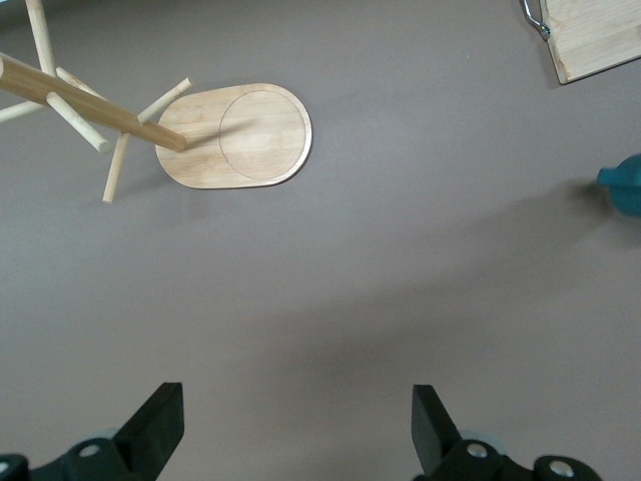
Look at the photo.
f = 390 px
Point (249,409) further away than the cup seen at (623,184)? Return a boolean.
True
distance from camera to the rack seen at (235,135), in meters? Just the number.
0.525
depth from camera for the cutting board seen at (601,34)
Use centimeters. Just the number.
47.1
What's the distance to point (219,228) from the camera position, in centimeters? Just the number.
54.6
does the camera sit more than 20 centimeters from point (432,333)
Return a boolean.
True
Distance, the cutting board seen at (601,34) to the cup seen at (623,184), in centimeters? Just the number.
18.7
